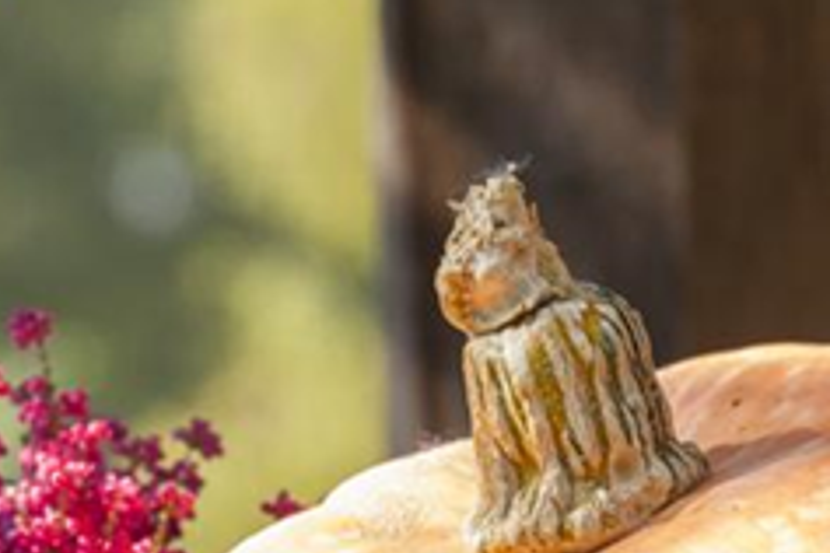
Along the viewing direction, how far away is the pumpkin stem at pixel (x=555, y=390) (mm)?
1105 millimeters or so.

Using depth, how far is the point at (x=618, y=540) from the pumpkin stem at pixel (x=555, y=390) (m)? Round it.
Just about 0.04 meters.

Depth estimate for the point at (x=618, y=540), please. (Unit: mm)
Around 1101 millimeters.

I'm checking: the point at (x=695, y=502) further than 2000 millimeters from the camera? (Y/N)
N

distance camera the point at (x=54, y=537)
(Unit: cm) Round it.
That's 126 centimeters.

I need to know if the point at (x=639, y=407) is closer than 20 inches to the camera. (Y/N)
N

